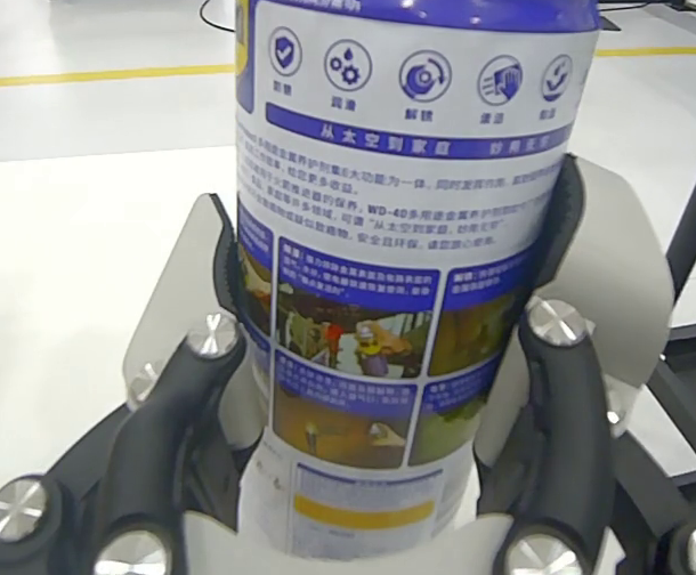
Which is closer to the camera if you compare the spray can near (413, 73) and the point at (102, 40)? the spray can near (413, 73)
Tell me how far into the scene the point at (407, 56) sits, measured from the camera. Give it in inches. ~2.6in
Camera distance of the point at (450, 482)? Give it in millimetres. ~124mm
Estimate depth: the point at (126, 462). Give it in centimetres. ~7.3cm
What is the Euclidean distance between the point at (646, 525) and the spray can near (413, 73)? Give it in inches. ~2.6in
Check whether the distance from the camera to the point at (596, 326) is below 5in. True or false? true
